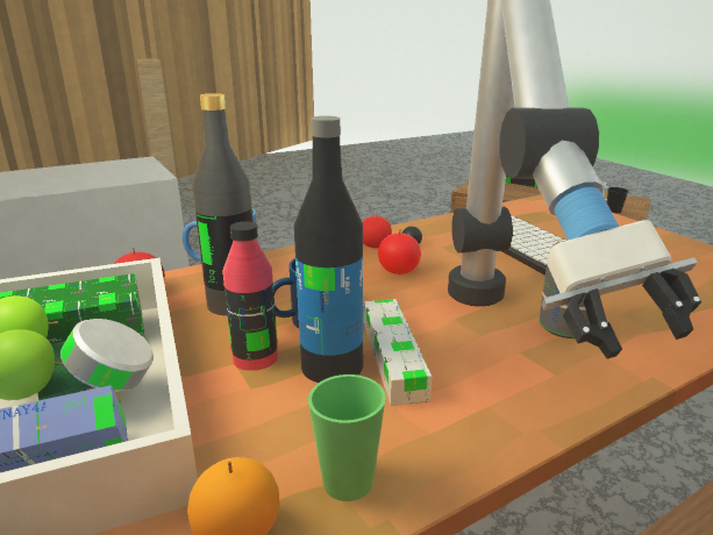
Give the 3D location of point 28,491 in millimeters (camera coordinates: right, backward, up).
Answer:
(-248, -447, -170)

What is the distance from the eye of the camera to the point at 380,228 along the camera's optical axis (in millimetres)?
1013

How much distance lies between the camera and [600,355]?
2.326 ft

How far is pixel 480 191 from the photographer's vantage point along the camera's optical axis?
0.772 metres

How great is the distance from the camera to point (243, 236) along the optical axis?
63.5 centimetres

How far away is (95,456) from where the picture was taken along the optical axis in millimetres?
459

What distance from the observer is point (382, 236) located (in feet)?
3.330

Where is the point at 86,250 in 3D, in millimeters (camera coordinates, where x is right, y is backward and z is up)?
(-1194, -2580, 77)

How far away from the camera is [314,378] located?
667 mm

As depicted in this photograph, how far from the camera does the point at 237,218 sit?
0.766 m

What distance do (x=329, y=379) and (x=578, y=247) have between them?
246 millimetres

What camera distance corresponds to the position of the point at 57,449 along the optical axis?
49.6 centimetres

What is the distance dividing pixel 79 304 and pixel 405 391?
409 millimetres

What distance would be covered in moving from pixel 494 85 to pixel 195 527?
1.918 ft

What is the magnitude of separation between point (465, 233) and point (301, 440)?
374 mm

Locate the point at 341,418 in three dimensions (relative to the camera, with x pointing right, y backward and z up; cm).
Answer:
(-1.3, -52.7, -14.0)
